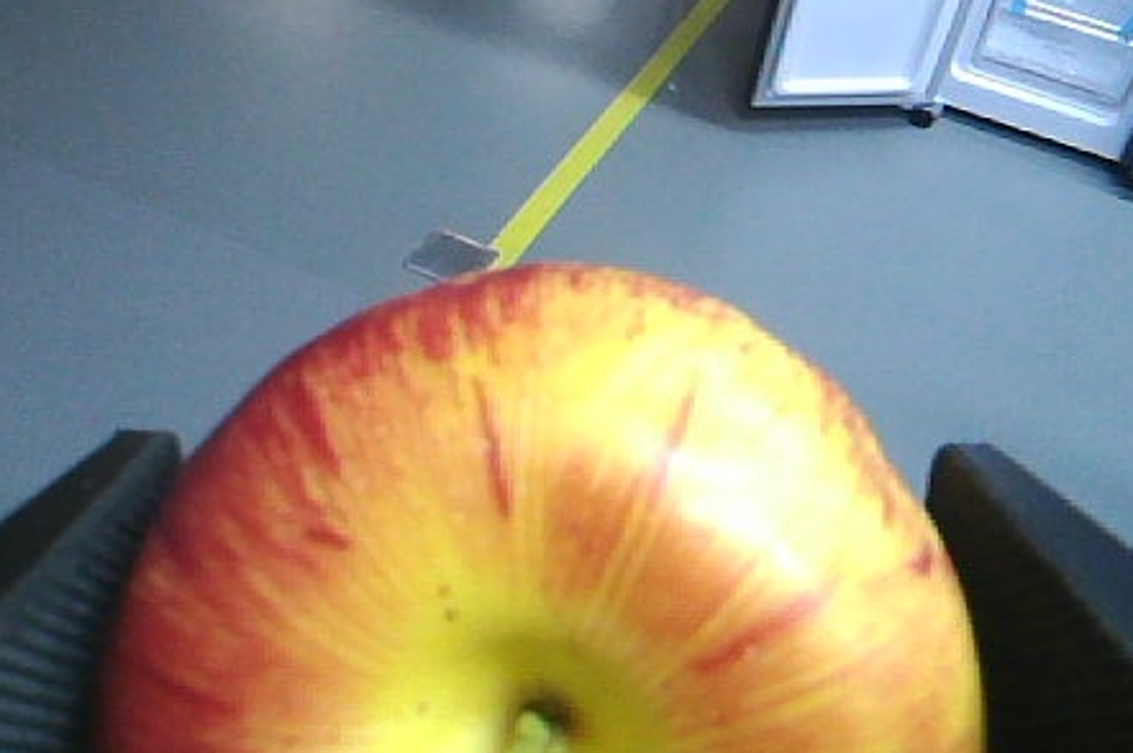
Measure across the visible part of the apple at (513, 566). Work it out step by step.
True size: about 6.3 cm
Edges: (134, 566), (949, 566)
Apparent size = 949 - 134 = 815 px
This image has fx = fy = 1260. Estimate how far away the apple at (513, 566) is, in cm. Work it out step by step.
Depth = focal length * true size / apparent size = 1260 * 6.3 / 815 = 9.7 cm
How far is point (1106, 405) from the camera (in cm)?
192.3
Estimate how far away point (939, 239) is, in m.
2.20
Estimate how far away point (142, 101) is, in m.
2.25
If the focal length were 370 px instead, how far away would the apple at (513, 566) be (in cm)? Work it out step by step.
Depth = focal length * true size / apparent size = 370 * 6.3 / 815 = 2.9 cm
